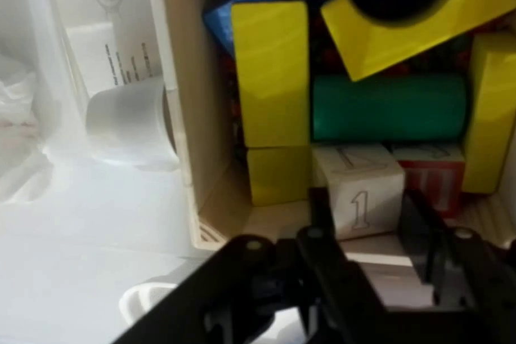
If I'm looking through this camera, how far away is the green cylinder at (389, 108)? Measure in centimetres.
About 16.7 centimetres from the camera.
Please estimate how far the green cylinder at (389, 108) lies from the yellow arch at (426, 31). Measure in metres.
Close to 0.032 metres.
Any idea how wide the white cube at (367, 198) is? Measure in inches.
About 1.2 inches, judging by the image.
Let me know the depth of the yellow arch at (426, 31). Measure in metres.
Around 0.150 metres.
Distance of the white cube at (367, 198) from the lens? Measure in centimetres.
Around 16.3 centimetres.
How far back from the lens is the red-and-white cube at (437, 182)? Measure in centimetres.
I'd say 16.9 centimetres.
